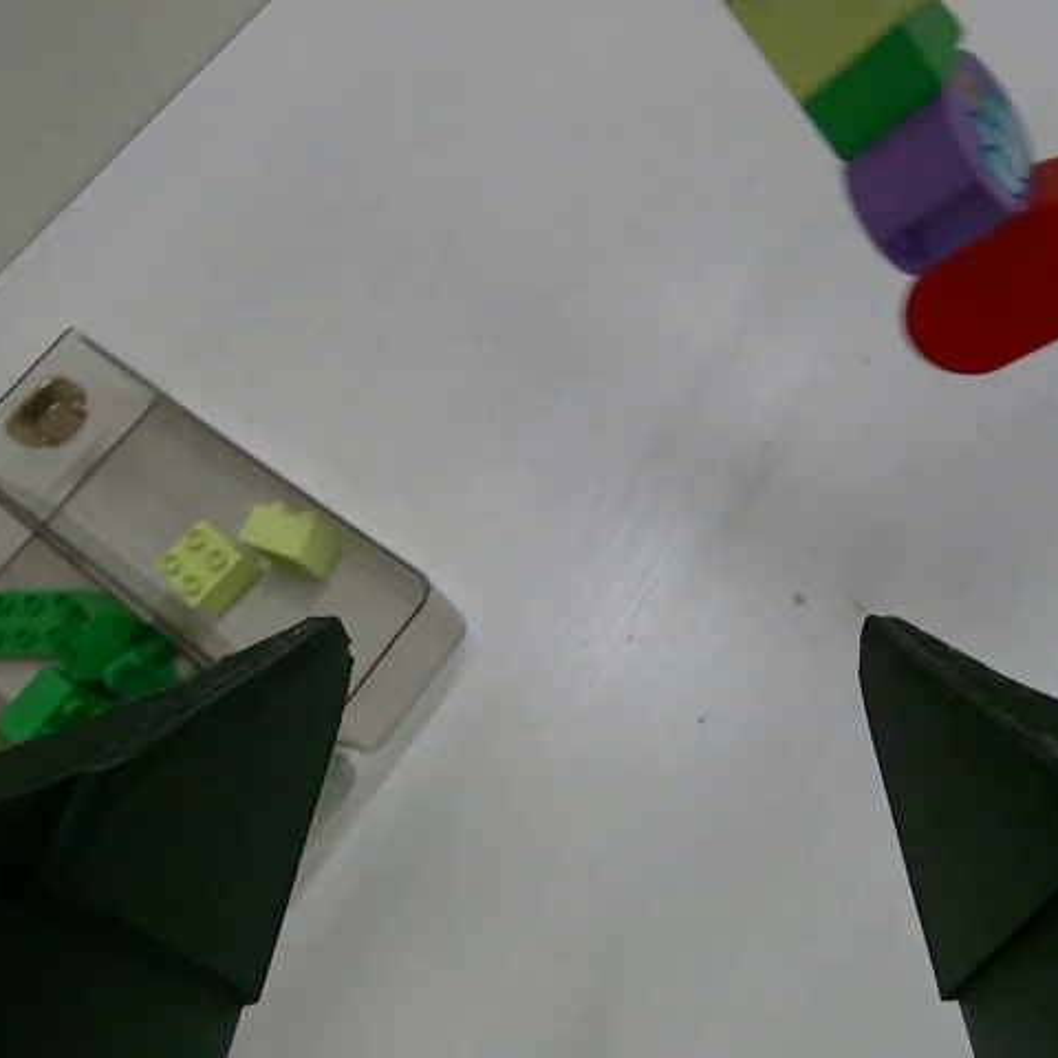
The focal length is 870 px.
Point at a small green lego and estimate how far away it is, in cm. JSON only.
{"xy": [298, 538], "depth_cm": 38.7}
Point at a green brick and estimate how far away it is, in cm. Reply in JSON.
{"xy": [856, 104], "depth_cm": 22.6}
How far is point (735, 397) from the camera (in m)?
0.430
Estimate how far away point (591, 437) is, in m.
0.429
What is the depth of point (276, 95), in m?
0.524
